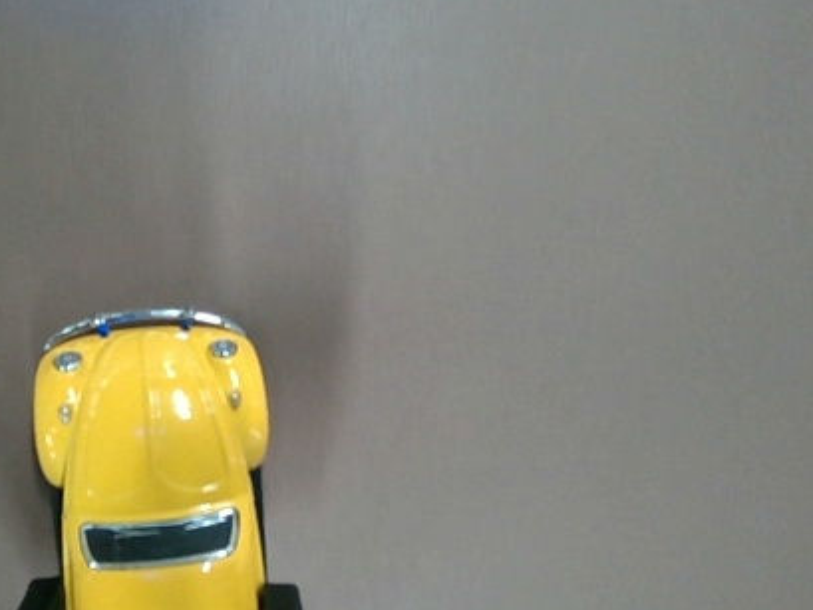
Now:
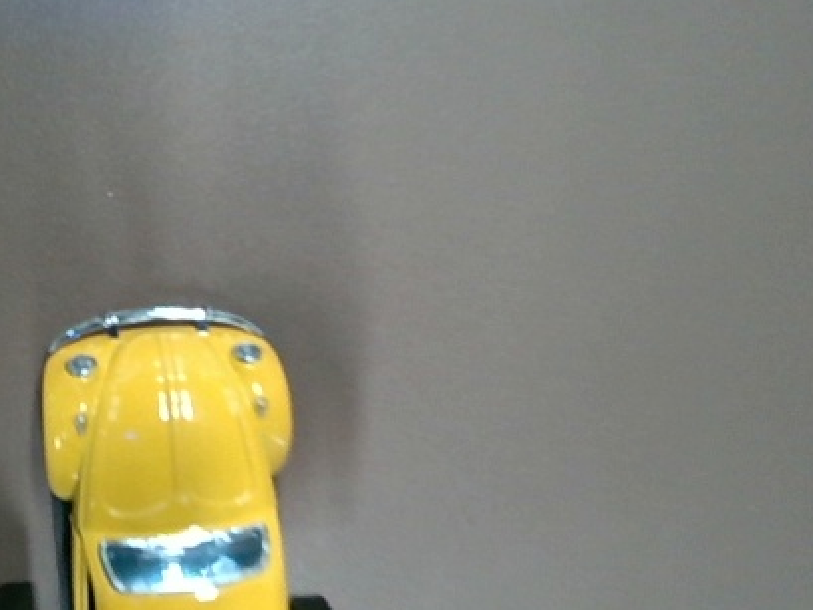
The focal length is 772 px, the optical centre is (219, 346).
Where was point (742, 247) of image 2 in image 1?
out of view
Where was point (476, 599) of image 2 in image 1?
out of view
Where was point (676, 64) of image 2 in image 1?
out of view
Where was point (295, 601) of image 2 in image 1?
on the gripper
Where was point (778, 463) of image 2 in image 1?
out of view
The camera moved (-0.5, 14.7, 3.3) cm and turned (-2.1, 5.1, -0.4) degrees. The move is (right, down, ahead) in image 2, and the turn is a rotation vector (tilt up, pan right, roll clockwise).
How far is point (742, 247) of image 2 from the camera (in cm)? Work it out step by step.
Match in image 1: out of view, so can't triangulate
Depth by eye ≈ 16.7 cm
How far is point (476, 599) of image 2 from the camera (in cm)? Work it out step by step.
Match in image 1: out of view, so can't triangulate
Depth by eye ≈ 17.0 cm
